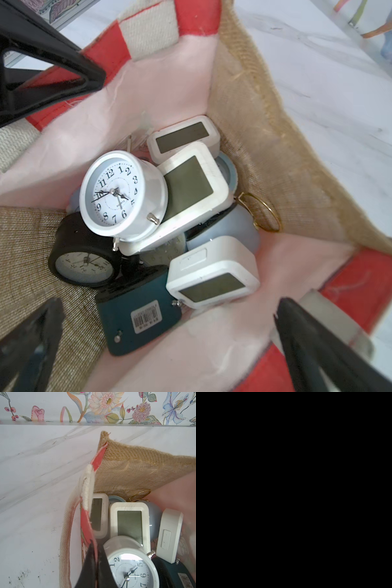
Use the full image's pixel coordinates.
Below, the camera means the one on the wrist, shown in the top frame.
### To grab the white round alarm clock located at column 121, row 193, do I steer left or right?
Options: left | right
left

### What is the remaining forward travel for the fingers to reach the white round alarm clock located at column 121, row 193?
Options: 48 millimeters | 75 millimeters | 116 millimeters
116 millimeters

